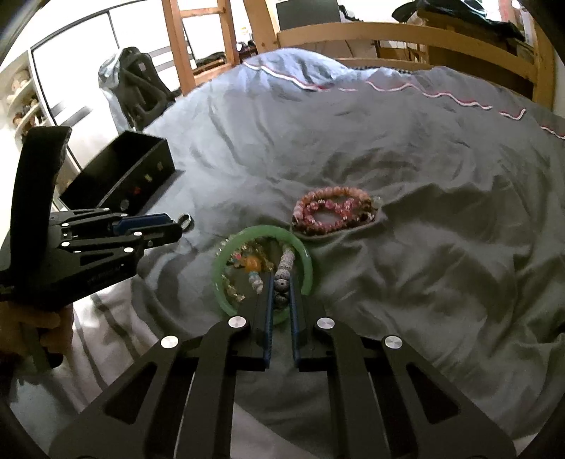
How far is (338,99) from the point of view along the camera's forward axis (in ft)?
1.071

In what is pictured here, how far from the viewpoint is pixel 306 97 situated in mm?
369

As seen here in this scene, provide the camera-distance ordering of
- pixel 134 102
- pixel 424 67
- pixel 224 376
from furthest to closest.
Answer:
pixel 134 102
pixel 424 67
pixel 224 376

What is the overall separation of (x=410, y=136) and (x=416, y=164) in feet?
0.157

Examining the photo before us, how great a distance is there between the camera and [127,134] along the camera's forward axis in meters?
0.286

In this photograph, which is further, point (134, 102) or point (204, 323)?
point (134, 102)

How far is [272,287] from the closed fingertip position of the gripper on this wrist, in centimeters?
2.6

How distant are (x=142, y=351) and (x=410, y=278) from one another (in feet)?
0.659

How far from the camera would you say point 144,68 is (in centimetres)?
86.3

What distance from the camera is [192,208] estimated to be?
23.2cm

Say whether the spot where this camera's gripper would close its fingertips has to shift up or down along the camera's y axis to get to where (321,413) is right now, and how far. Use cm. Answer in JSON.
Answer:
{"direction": "down", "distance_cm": 6.0}

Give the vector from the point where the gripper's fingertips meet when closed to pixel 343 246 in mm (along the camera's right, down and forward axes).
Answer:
(40, -24, 14)

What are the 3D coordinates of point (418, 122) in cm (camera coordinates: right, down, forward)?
(16.7, -13.0, 20.6)

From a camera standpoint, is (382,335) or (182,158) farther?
(182,158)

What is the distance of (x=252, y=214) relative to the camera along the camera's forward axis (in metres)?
0.198

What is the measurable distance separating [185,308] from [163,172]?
0.788 ft

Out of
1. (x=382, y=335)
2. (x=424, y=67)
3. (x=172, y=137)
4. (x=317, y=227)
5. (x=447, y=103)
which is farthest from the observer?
(x=424, y=67)

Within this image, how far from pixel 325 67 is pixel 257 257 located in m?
0.495

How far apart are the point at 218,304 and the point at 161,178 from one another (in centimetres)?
24.7

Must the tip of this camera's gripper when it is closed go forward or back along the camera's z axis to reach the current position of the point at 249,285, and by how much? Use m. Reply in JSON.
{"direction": "forward", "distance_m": 0.026}

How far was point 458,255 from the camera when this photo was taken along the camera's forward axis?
111 millimetres

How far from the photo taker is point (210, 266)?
0.175m

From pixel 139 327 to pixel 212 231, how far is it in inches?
4.41

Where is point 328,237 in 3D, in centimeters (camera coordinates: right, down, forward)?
(3.3, 0.7, 15.3)

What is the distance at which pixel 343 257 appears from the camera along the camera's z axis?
141 mm

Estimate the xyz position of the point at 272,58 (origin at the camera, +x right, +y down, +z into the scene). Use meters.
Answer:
(-0.026, -0.431, 0.432)
